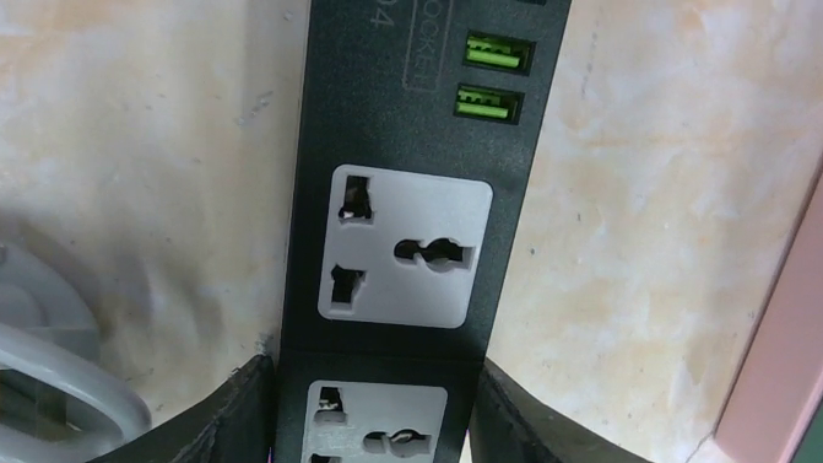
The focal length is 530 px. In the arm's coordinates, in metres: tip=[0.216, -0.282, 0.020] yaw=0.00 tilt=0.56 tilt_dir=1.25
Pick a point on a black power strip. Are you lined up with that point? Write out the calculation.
Black power strip: at (428, 70)
Where the gripper would land: (370, 363)
Offset right in the image ≈ 0.006 m
Offset up in the image ≈ 0.074 m
Image right, in the arm's axes = (cos(yaw), sin(yaw)) = (cos(0.00), sin(0.00)) = (1.000, 0.000)
Image up, in the arm's axes = (-sin(yaw), cos(yaw)) = (0.000, 1.000)
Move = offset right × image right + offset up × image up = 0.006 × (1.000, 0.000) + 0.074 × (0.000, 1.000) = (0.006, 0.074) m
Target = tip + move = (0.216, -0.282) + (0.006, 0.074) = (0.222, -0.208) m
Distance to move = √(0.006² + 0.074²) = 0.074 m
Lined up (within 0.02 m)? 0.074 ≥ 0.02, so no
